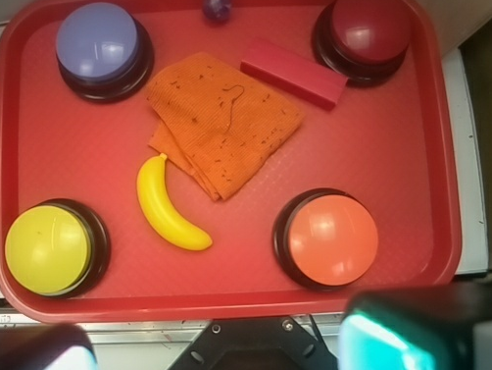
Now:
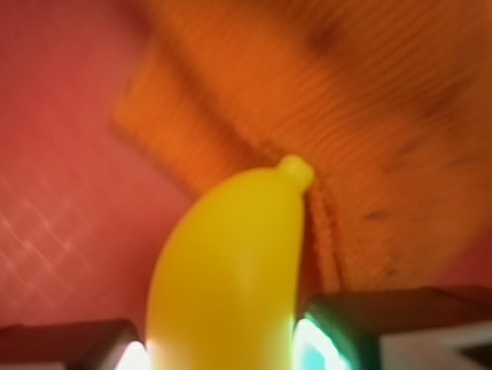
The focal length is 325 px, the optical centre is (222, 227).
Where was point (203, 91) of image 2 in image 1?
[171, 134]
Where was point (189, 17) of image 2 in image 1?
[166, 117]
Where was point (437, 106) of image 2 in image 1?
[226, 131]
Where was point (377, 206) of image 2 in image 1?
[218, 158]
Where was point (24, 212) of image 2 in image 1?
[121, 173]
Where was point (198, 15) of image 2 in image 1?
[168, 116]
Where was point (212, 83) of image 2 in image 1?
[173, 132]
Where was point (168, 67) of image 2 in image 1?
[162, 129]
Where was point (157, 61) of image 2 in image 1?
[159, 127]
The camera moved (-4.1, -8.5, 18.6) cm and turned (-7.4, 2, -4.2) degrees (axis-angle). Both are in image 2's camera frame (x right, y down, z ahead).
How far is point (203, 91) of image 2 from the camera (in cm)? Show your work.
Same point in image 1: (171, 134)
Lens distortion: small
Without the rotation = (171, 134) rotated by (7.4, -2, 4.2) degrees = (165, 82)
Parallax in x = 165 - 203 = -38 px
Pixels from centre = 165 - 222 = -57 px
Depth = (focal length · move right - pixels from centre · move ahead) / parallax = (325 · (-4.1) - (-57) · 18.6) / (-38) = (-1332.5 - (-1060.2)) / (-38) = -272.3 / (-38) = 7.2 cm
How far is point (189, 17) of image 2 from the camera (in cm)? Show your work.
Same point in image 1: (166, 117)
Lens distortion: too large to triangulate
Depth ≈ 6.1 cm
